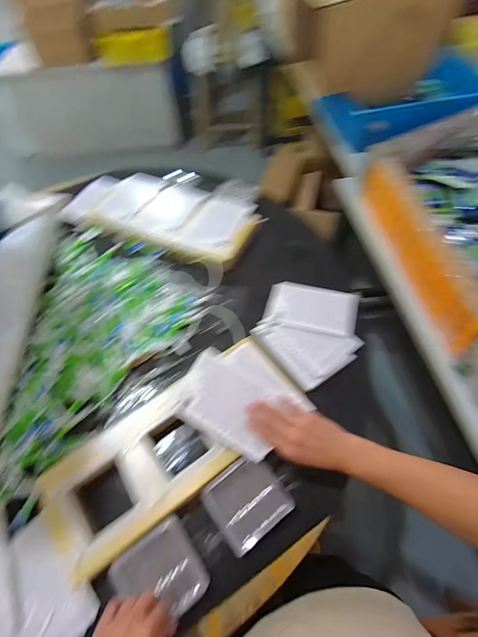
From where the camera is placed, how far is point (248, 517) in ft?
1.577

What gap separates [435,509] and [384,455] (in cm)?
7.7

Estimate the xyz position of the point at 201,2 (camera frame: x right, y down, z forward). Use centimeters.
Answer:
(-23.1, -197.2, 199.3)

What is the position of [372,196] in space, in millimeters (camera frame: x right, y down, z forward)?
(345, -315, 828)

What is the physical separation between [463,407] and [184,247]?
665 millimetres

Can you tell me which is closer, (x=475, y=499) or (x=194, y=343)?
(x=475, y=499)

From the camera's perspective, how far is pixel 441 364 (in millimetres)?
624

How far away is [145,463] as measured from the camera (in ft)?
1.704

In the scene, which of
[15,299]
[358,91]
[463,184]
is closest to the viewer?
[15,299]

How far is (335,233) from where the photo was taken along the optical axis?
1.102 m

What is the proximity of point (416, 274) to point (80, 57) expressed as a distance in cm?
243.9

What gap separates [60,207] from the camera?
0.824 metres

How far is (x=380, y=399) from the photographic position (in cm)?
143.6

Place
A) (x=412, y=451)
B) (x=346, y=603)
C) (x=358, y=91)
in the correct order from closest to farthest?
(x=346, y=603) → (x=358, y=91) → (x=412, y=451)

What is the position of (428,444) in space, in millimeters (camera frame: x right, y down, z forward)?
(745, 499, 1262)

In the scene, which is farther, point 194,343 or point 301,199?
point 301,199

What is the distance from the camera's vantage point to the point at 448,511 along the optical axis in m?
0.353

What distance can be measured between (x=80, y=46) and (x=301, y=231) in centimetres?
210.2

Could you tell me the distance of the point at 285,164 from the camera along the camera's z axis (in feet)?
5.458

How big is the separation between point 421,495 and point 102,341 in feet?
1.896

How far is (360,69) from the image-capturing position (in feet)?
3.176

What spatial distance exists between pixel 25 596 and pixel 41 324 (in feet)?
1.486
